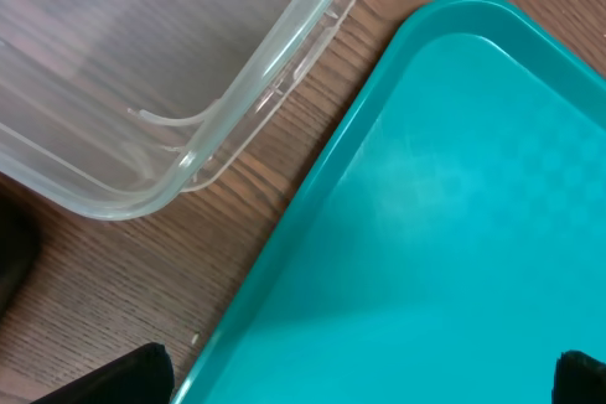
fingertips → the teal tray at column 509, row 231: 16.9 centimeters
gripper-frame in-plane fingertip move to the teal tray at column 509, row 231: right by 8.6 centimeters and down by 3.6 centimeters
